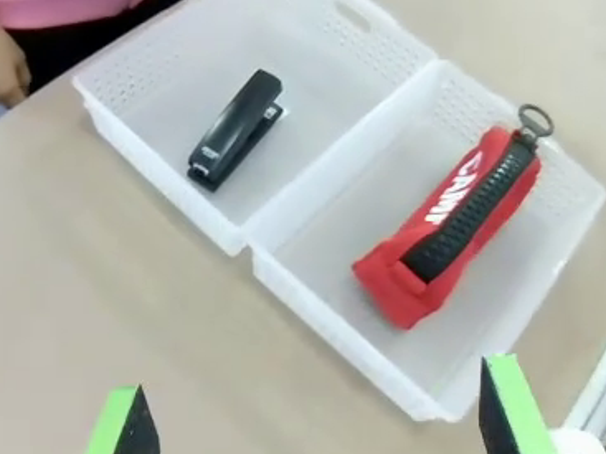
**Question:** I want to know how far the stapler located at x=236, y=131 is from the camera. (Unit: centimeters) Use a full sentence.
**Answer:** The z-distance from the camera to the stapler located at x=236, y=131 is 53.2 cm.

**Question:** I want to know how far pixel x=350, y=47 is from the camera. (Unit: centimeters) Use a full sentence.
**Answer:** The z-distance from the camera to pixel x=350, y=47 is 63.6 cm.

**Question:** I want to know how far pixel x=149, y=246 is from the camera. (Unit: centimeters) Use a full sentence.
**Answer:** The z-distance from the camera to pixel x=149, y=246 is 51.6 cm.

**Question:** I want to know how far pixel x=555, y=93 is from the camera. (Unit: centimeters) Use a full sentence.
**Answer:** The z-distance from the camera to pixel x=555, y=93 is 69.1 cm.

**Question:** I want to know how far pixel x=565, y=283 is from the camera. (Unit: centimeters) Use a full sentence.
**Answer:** The z-distance from the camera to pixel x=565, y=283 is 57.0 cm.

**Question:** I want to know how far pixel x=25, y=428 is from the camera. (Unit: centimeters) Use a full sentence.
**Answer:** The z-distance from the camera to pixel x=25, y=428 is 42.6 cm.

